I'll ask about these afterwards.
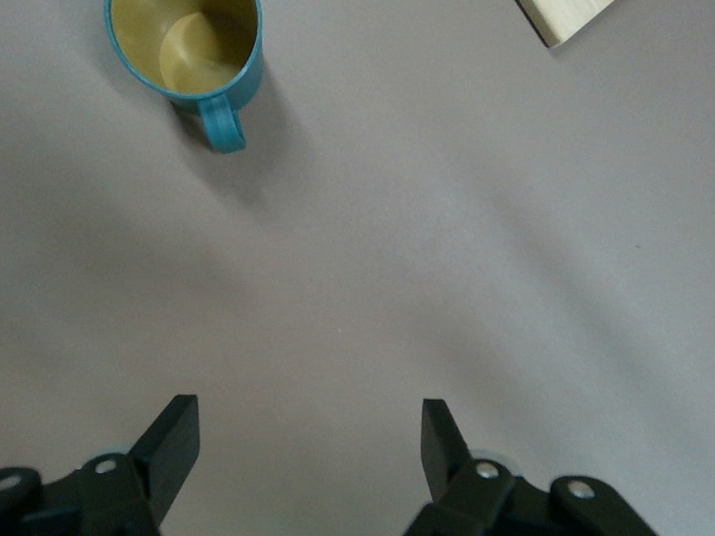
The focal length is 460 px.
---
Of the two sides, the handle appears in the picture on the left.
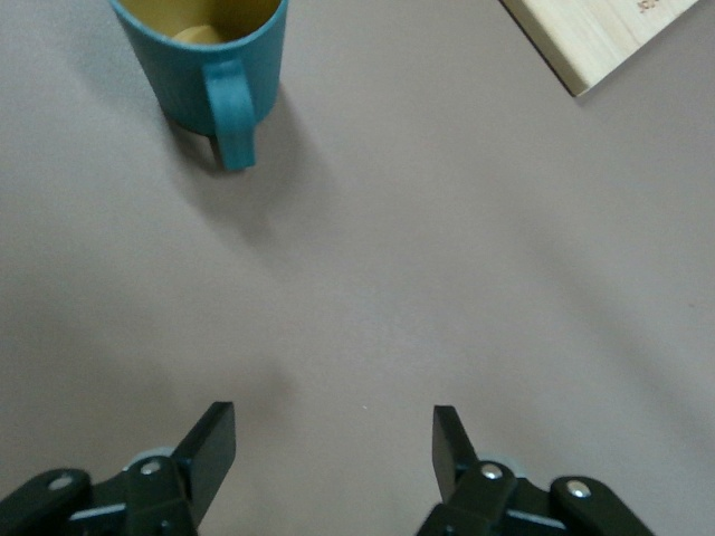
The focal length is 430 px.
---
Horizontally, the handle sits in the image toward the left.
